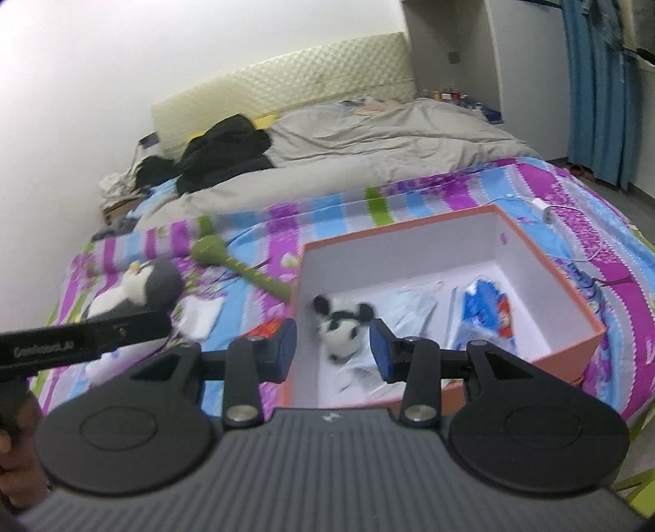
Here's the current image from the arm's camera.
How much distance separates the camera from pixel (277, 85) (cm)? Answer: Roughly 177.2 cm.
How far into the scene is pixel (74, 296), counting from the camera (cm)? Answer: Roughly 79.5 cm.
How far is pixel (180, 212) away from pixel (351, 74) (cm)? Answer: Roughly 150.3 cm.
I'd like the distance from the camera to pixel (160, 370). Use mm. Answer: Roughly 73 mm.
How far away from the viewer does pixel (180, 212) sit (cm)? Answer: Roughly 85.9 cm.
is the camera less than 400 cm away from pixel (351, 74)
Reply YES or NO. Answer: YES.
